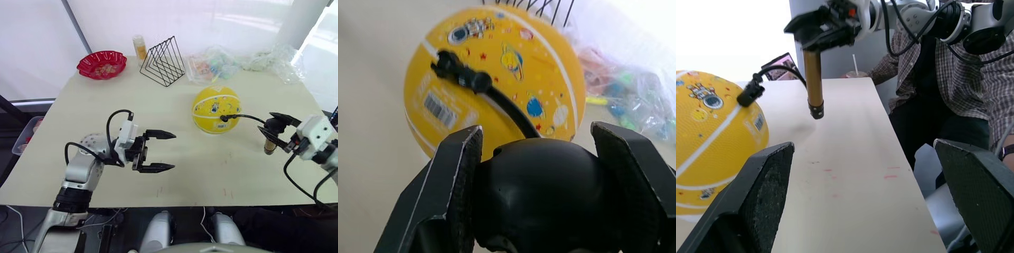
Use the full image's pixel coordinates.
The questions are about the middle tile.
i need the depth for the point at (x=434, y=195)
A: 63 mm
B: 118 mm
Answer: A
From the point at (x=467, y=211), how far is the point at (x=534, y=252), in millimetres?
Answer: 21 mm
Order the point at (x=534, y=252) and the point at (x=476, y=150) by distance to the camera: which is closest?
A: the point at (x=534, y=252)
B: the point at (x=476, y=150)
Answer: A
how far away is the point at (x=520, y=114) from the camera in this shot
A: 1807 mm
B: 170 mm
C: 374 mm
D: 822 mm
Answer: B
